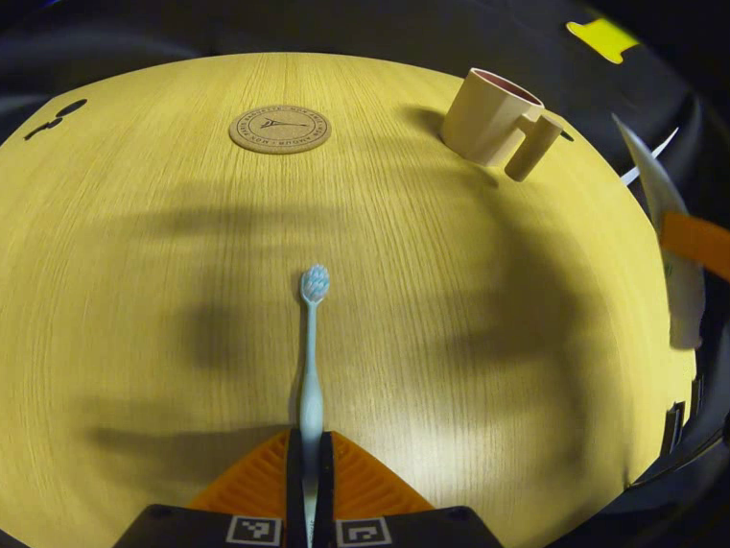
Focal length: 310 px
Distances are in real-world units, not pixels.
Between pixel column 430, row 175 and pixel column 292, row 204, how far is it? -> 12.2 cm
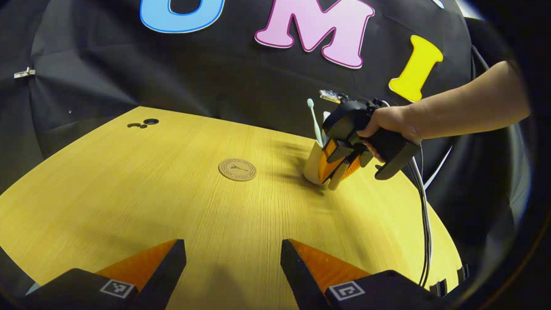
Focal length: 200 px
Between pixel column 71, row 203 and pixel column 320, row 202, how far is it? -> 48.8 cm
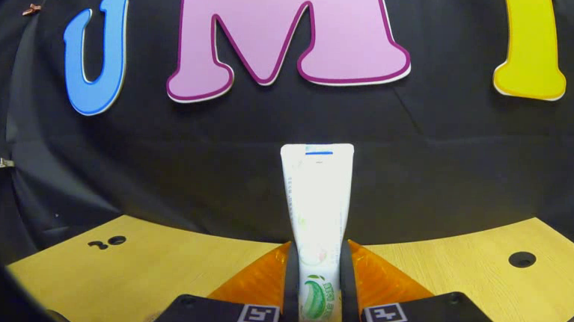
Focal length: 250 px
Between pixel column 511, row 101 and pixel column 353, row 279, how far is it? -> 38.1 cm
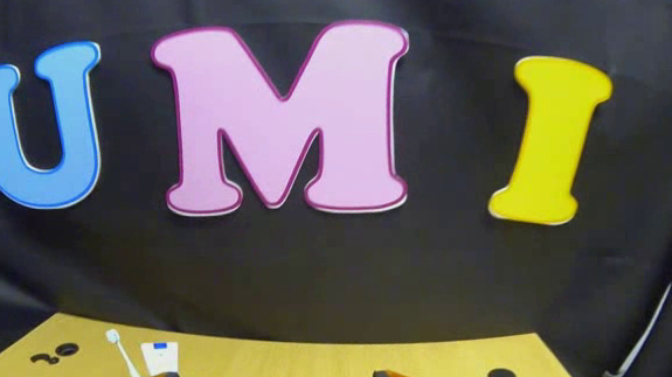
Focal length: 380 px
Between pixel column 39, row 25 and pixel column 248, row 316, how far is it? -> 71.3 cm
